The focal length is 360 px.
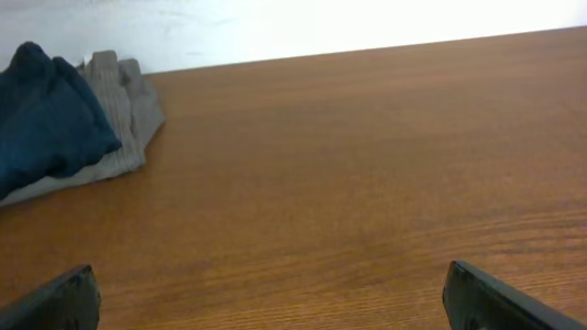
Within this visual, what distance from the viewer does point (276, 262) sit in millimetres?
284

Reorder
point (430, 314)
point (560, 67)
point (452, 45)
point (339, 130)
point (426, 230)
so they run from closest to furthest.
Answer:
point (430, 314)
point (426, 230)
point (339, 130)
point (560, 67)
point (452, 45)

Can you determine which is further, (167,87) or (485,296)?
(167,87)

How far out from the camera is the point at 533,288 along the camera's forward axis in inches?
10.34

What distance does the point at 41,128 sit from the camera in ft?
1.077

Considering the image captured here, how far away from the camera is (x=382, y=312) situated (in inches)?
9.89

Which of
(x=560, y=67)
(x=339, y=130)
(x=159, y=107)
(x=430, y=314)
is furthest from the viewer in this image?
(x=560, y=67)

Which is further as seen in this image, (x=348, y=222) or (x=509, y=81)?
(x=509, y=81)

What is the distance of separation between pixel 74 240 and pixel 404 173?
314 millimetres

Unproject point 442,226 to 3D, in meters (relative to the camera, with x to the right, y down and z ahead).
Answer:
(0.124, 0.051, 0.308)

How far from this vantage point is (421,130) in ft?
1.370

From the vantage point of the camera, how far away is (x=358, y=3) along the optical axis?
1.818ft

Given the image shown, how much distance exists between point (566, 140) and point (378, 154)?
202mm

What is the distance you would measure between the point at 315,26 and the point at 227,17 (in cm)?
14.0

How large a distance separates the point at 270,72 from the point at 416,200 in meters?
0.316

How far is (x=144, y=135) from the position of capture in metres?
0.408

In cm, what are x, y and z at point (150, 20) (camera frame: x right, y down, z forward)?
(-21.5, -21.7, 51.8)

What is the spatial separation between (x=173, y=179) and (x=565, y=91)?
0.499 metres

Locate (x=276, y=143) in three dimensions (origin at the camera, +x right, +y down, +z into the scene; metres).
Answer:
(-0.019, -0.024, 0.406)

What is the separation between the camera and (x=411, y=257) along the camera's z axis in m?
0.285

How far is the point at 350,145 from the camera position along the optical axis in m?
0.400

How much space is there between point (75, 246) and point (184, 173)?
4.75 inches
